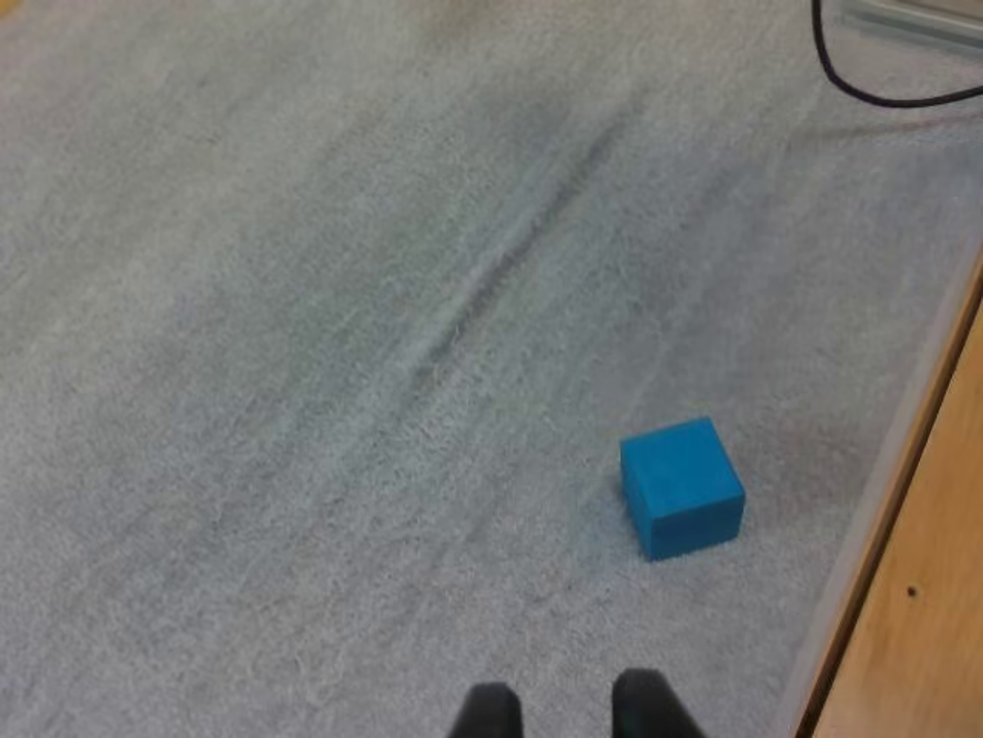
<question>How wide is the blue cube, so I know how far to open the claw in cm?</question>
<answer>4.9</answer>
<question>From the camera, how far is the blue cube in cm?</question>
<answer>38.0</answer>
